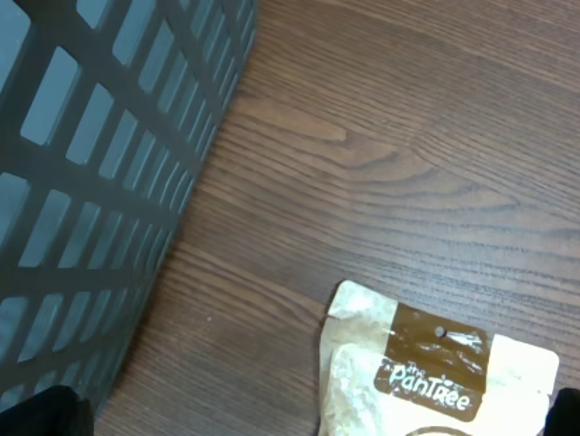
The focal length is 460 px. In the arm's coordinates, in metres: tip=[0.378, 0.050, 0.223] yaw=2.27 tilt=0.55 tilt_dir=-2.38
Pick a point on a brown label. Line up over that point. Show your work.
Brown label: pixel (433, 370)
Where the gripper would land: (312, 332)
Offset right in the image ≈ 0.081 m
Offset up in the image ≈ -0.024 m
Image right, in the arm's axes = (cos(yaw), sin(yaw)) = (cos(2.27), sin(2.27)) = (-0.644, 0.765)
Image up, in the arm's axes = (-sin(yaw), cos(yaw)) = (-0.765, -0.644)
Move = offset right × image right + offset up × image up = 0.081 × (-0.644, 0.765) + (-0.024) × (-0.765, -0.644) = (-0.034, 0.077) m
Target = tip + move = (0.378, 0.050) + (-0.034, 0.077) = (0.344, 0.127) m
Distance to move = √((-0.034)² + 0.077²) = 0.084 m
Lined up before moving (within 0.02 m)? 0.084 ≥ 0.02, so no
